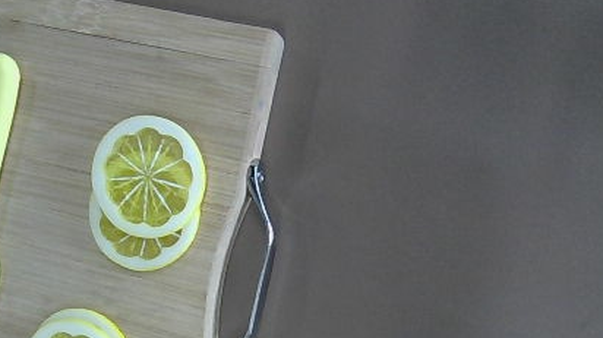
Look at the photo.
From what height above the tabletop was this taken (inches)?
12.9 inches
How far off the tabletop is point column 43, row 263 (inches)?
0.6 inches
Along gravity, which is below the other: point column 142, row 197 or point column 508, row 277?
point column 508, row 277
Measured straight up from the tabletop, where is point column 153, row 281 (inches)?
0.6 inches
